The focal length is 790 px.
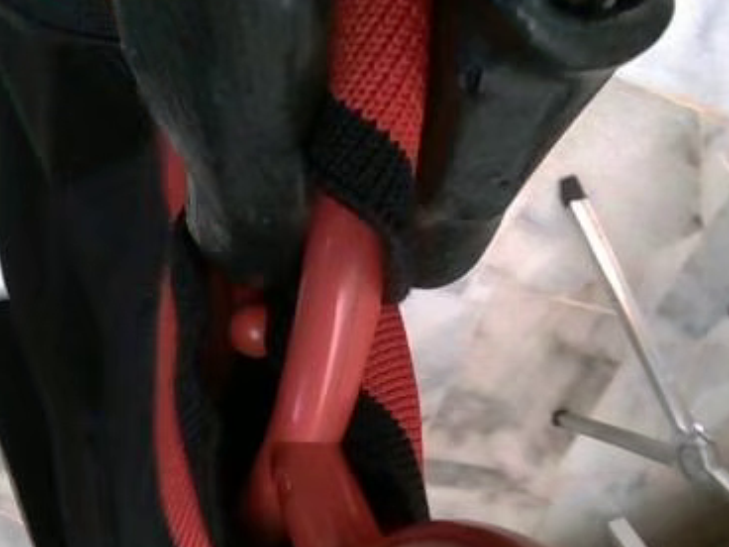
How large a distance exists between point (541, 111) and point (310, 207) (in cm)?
2.1

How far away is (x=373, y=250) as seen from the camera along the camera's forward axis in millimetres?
73

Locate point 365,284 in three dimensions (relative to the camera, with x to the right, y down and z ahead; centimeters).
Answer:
(0.0, 0.1, 7.5)

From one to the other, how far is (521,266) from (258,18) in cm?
106.4

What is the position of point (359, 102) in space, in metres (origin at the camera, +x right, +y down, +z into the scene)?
(-0.001, -0.013, 0.063)

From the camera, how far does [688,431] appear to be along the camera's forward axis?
3.097 ft

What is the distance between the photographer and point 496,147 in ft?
0.223

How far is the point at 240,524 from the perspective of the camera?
83 millimetres

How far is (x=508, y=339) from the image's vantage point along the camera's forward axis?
3.878 feet

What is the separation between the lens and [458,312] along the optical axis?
1.113 meters

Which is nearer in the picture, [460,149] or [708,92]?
[460,149]

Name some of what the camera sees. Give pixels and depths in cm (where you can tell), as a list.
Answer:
- red hanger (347, 337)
- red-and-black collar (377, 60): 6.2 cm

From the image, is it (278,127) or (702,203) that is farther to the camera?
(702,203)

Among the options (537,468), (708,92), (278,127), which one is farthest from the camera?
(537,468)

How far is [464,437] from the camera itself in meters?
1.291

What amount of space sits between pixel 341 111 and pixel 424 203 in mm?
14

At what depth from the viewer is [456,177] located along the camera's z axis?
7.0 centimetres
